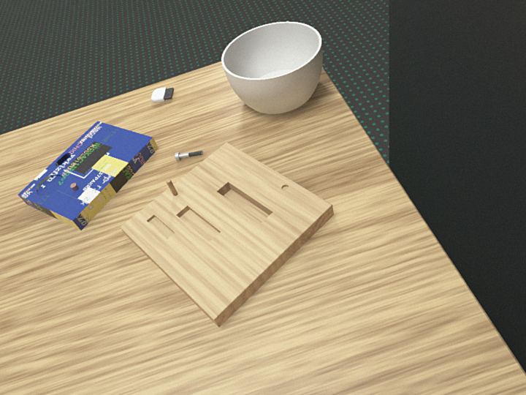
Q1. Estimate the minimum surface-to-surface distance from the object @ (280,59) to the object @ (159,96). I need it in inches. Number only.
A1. 4

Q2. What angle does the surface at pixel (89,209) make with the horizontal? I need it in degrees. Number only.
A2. 89

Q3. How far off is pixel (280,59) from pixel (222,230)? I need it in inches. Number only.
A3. 12

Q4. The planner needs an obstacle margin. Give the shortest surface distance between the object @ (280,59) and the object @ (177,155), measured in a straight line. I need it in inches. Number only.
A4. 3

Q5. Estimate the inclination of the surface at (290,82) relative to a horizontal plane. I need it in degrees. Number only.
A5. 87

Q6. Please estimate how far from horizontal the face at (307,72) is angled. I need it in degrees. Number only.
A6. 88

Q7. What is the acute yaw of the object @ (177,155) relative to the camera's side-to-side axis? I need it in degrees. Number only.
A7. 1

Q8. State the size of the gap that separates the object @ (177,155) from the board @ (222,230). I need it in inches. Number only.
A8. 1

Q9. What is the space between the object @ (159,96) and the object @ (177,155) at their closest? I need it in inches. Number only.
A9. 5

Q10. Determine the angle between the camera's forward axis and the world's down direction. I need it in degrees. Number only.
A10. 43

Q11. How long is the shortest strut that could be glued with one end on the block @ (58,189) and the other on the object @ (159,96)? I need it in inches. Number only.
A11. 3

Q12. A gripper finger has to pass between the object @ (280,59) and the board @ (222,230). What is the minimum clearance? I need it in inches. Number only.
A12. 3

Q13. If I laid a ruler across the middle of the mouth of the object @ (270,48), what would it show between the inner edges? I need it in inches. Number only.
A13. 5

